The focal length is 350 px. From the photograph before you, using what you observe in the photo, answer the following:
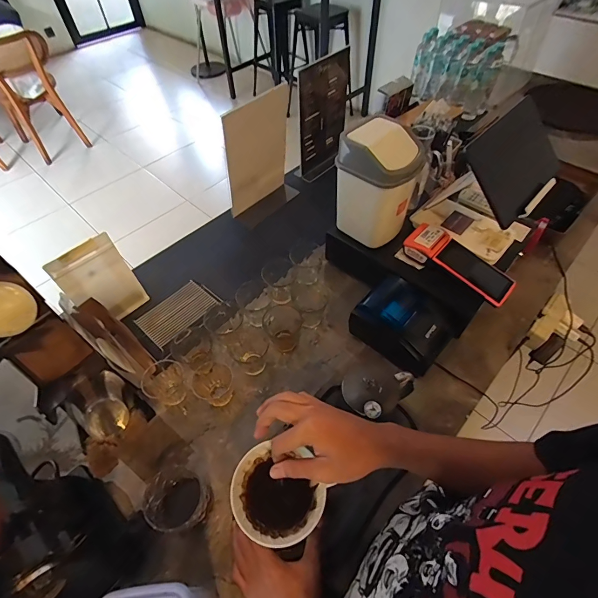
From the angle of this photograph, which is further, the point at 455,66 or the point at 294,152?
the point at 455,66

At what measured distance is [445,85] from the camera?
127.0 centimetres

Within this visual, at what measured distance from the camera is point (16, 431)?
2.302ft

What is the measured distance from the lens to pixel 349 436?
0.399m

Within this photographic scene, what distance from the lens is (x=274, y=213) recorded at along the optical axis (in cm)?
113.0

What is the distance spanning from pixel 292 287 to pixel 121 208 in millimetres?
2120

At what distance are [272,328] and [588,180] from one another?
101.5cm

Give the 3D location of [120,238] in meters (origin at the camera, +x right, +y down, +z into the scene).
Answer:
(-1.247, -0.424, 2.474)

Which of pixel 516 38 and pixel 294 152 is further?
pixel 516 38

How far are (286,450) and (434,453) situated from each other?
0.169 metres

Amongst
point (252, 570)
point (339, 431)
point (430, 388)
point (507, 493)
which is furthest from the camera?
point (430, 388)

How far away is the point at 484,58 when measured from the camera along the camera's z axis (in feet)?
3.685

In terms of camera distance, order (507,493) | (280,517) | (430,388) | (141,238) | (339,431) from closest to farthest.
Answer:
(507,493)
(339,431)
(280,517)
(430,388)
(141,238)

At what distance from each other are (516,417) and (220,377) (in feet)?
4.146

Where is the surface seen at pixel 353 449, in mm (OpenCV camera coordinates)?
(60, 166, 391)

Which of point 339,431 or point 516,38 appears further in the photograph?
point 516,38

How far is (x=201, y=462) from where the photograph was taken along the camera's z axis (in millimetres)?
622

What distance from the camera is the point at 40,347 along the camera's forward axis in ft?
2.031

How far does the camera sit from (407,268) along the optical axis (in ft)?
2.424

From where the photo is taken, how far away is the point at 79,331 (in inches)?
24.36

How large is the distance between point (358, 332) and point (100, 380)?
0.483 metres

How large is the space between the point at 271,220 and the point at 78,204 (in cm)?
188.9

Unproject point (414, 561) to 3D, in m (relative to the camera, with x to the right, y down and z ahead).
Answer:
(0.104, 0.236, 0.318)
